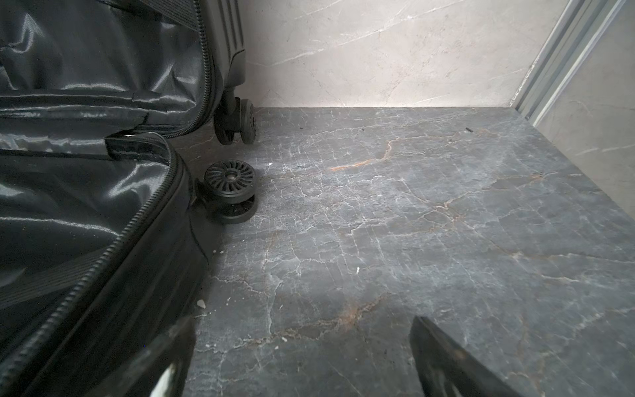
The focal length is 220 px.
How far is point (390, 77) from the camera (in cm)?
38.5
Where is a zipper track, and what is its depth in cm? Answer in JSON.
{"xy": [51, 323], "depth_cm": 7.9}
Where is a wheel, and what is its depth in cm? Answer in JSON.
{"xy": [230, 175], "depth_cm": 22.7}
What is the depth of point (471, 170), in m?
0.27
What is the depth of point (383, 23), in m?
0.34
